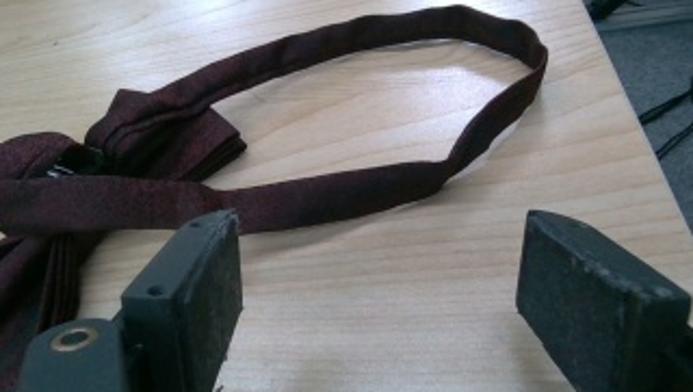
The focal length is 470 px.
Q: Need depth of point 510,247 from the camera. I need it in centimetres. Answer in a sentence.
A: From where the picture was taken, point 510,247 is about 12.7 cm away.
Q: how far away is point 639,237 from the camera in this shot
I need it in centimetres. Answer in a sentence.
A: In camera coordinates, point 639,237 has a depth of 12.2 cm.
Q: In this picture, how far from the camera is point 332,79, in centimetres? Answer in a sentence.
A: The z-distance from the camera to point 332,79 is 19.3 cm.
Q: Distance from camera to point 650,72 minus distance to point 501,87: what is it, in centimetres? Answer in a sentence.
A: The distance from the camera to point 650,72 exceeds that to point 501,87 by 93.9 cm.
Q: For this image, determine the depth of point 230,230. I need it in centimetres. Answer in a sentence.
A: Measured from the camera, point 230,230 is 9.3 cm away.
Q: How far away from the viewer does point 20,185 sit, in centimetres? Answer in a sentence.
A: The distance from the camera to point 20,185 is 13.8 cm.
Q: Between point 20,185 and point 639,237, what's the distance, in centimetres? Answer in a sentence.
A: The direct distance between point 20,185 and point 639,237 works out to 17.4 cm.
Q: distance from point 650,72 to point 332,79, in centimetres? Answer in a sentence.
A: The estimated distance from point 332,79 to point 650,72 is 118.6 cm.
